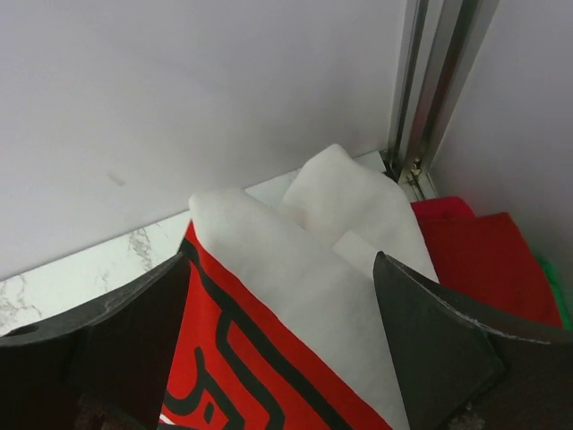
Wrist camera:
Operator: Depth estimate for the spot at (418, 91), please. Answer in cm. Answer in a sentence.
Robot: The photo places the spot at (418, 91) at a depth of 22.3 cm.
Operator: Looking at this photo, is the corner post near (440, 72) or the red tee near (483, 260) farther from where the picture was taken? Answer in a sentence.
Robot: Of the corner post near (440, 72) and the red tee near (483, 260), the one with the larger depth is the corner post.
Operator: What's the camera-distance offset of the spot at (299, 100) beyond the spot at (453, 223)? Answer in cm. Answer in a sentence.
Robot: The front-to-back separation from the spot at (453, 223) back to the spot at (299, 100) is 3.4 cm.
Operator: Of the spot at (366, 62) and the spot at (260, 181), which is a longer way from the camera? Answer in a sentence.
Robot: Given the spot at (366, 62) and the spot at (260, 181), the farther one from the lens is the spot at (260, 181).
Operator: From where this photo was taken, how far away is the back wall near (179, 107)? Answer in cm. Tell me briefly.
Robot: The back wall near (179, 107) sits 19.8 cm from the camera.
